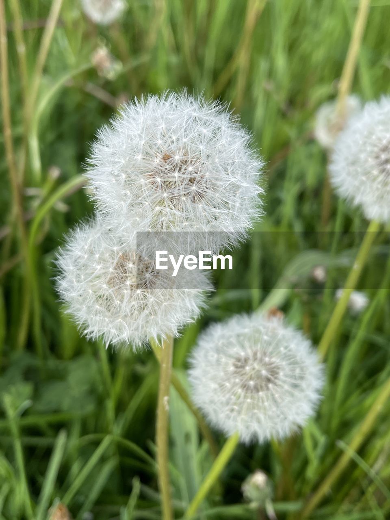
**Question:** How far away from the viewer does the dandelion stem located at (x=348, y=288) sit? A rough figure will do. Reply in plain English.
**Answer:** I'd say 25 centimetres.

